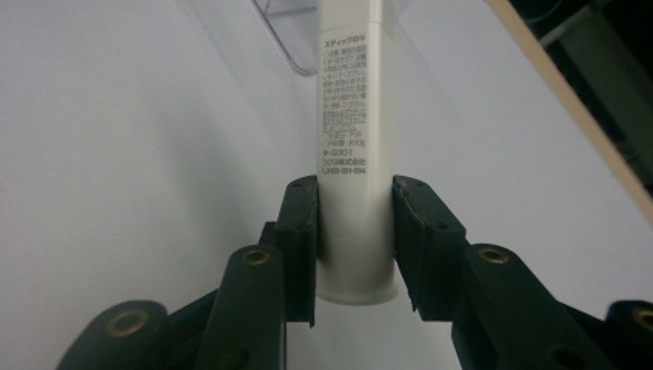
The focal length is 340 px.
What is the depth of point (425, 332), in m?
0.166
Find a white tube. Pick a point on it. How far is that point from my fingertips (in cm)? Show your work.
Where the fingertips would meet: pixel (352, 204), depth ≈ 11.2 cm
White tube: pixel (350, 145), depth ≈ 8.1 cm
Ahead = object depth − fingertip depth = 8.1 − 11.2 = -3.1 cm
Right of the fingertips ≈ -0.3 cm
Down from the fingertips ≈ -1.6 cm
Total distance = √(ahead² + right² + down²) = √((-3.1)² + (-0.3)² + (-1.6)²) = 3.5 cm
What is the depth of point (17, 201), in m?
0.117
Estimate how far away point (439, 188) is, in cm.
20.4
